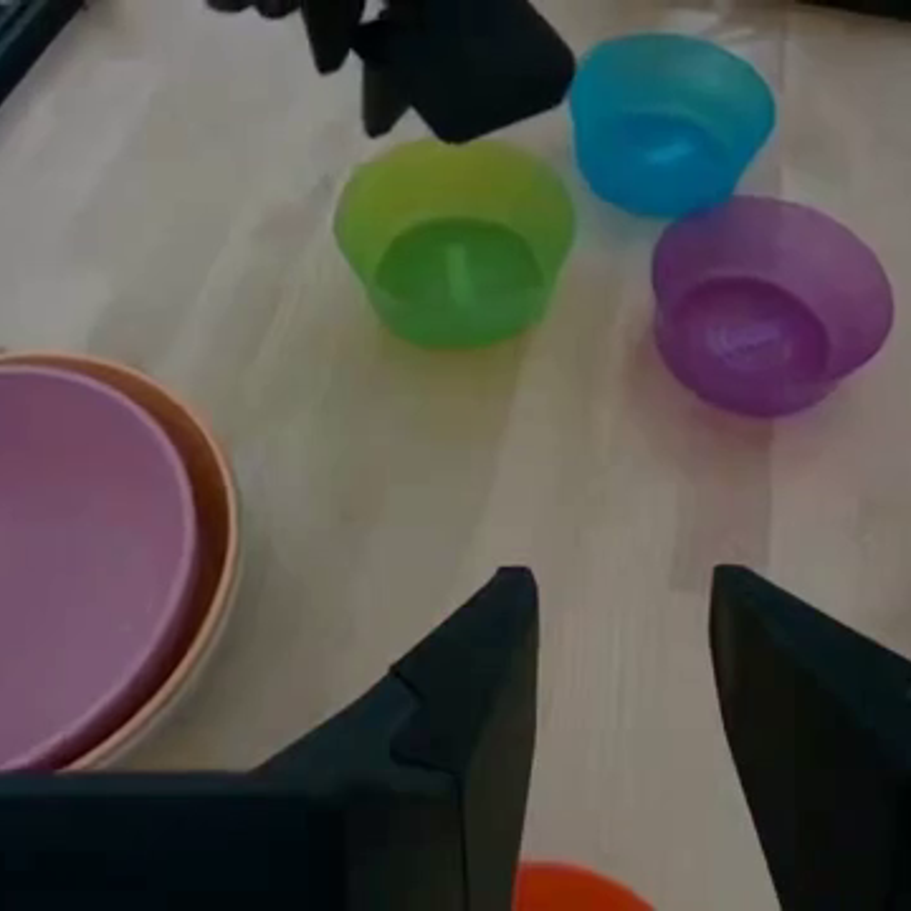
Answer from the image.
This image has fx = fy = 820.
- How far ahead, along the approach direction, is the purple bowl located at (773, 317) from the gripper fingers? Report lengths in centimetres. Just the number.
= 34.7
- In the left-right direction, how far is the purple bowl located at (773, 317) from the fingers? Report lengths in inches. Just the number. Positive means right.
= 4.1
